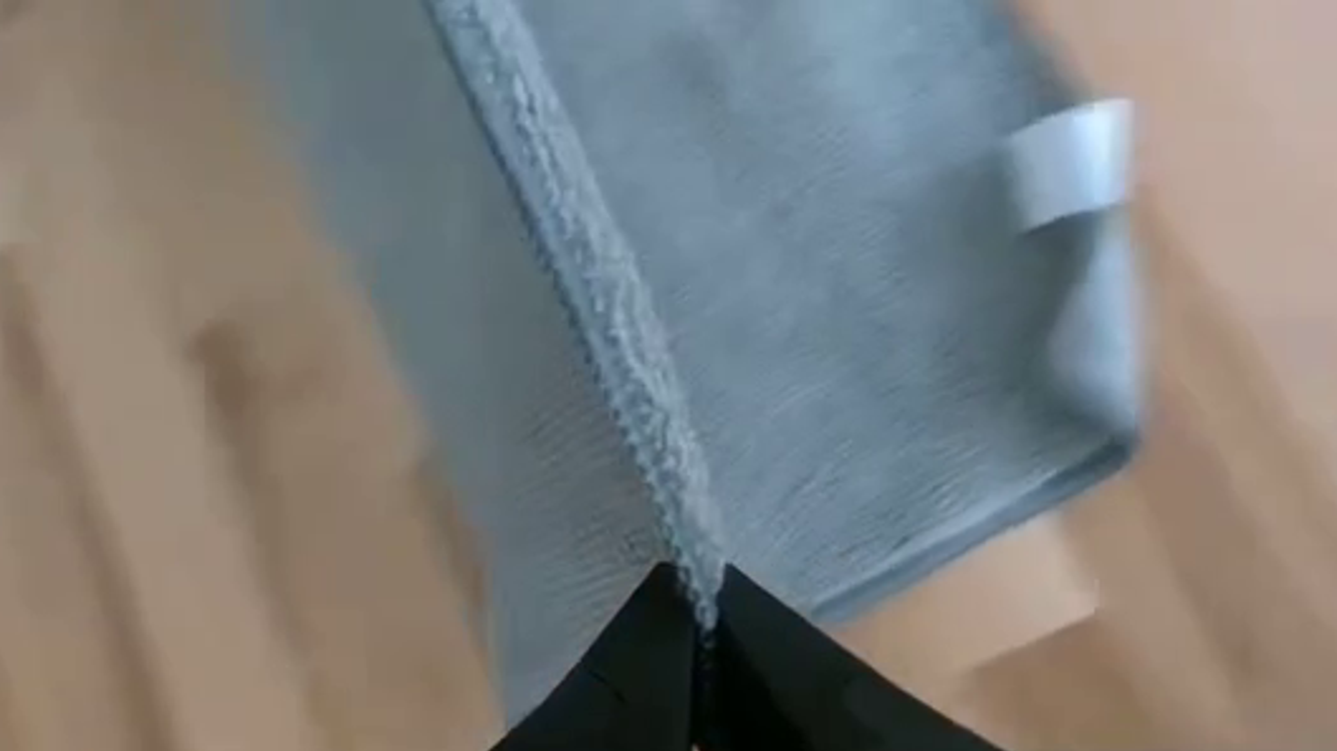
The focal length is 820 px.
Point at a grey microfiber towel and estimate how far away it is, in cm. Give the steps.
Position in the image: (729, 223)
Edges: (395, 354), (1125, 131)
Size in the image = √((1125 − 395)² + (354 − 131)²) = 763 px
True size ≈ 18.5 cm
Distance from the camera = focal length × true size / size in the image = 820 × 18.5 / 763 = 19.9 cm
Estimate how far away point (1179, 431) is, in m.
0.176
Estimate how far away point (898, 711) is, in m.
0.066
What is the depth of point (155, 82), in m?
0.247
